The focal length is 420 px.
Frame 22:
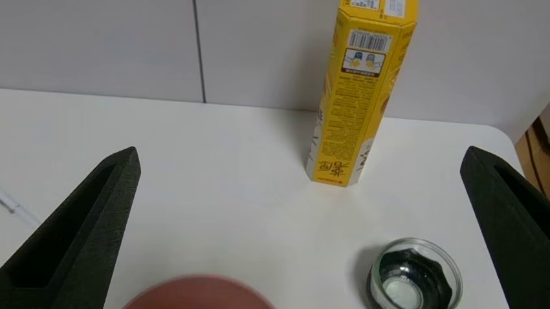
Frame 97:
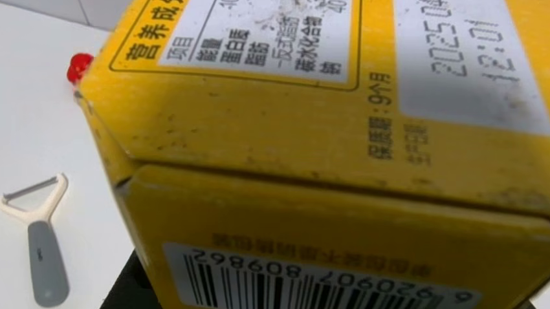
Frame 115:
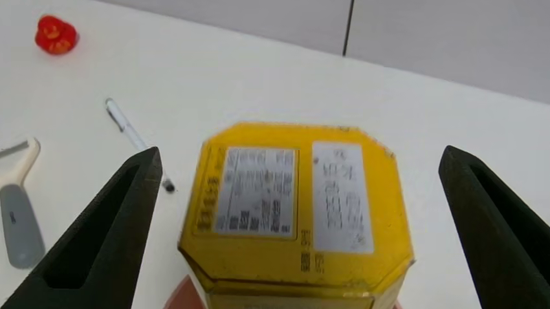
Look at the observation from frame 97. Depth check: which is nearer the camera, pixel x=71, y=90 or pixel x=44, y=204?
The closer one is pixel x=44, y=204.
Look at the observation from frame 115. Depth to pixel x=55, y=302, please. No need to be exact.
Close to 0.07 m.
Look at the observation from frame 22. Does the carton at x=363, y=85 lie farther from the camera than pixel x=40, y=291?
yes
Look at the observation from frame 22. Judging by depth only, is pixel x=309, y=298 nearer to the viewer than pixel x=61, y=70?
yes
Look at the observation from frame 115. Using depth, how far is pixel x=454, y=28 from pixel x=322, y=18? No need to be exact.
My estimate is 0.13 m.
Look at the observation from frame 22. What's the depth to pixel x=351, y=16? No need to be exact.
0.32 m or so.
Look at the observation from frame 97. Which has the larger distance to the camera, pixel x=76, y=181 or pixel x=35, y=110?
The more distant is pixel x=35, y=110.
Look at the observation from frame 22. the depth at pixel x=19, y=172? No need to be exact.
The depth is 0.47 m.
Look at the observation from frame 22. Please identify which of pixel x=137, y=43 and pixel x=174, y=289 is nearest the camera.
It's pixel x=174, y=289.
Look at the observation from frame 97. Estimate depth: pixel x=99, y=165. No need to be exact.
It's 0.44 m away.
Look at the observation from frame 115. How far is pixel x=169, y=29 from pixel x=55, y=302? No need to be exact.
0.51 m or so.
